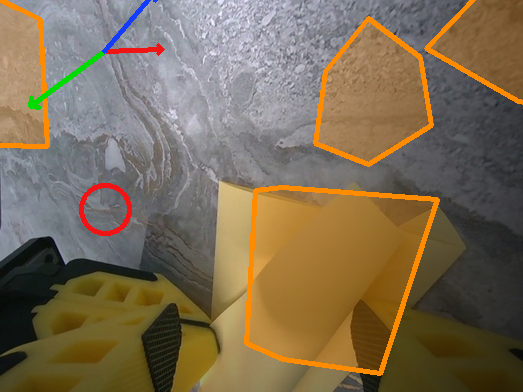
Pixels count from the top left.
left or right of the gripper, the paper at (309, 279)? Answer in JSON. {"value": "right"}
